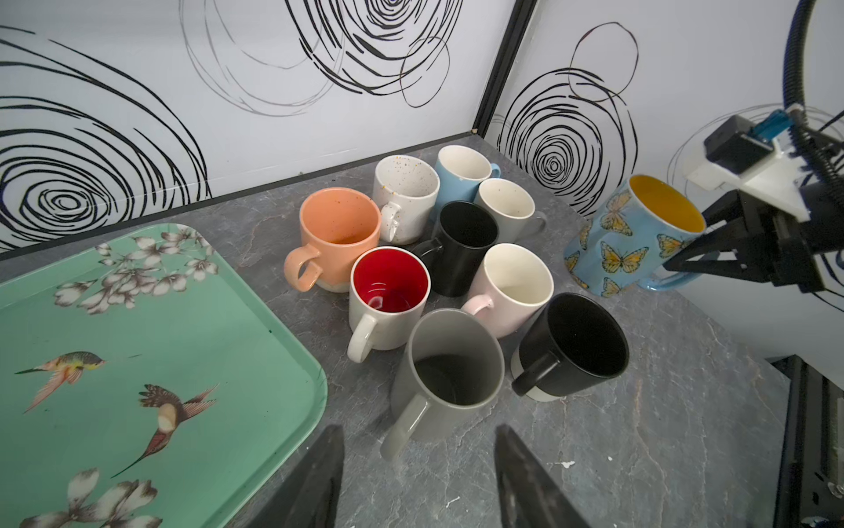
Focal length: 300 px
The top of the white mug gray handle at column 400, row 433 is 10.5 centimeters above the work surface.
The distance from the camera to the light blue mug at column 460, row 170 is 46.4 centimeters.
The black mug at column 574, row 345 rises 10.1 centimeters from the work surface.
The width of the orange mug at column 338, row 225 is 6.7 centimeters.
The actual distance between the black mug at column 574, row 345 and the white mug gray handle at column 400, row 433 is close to 23.5 centimeters.
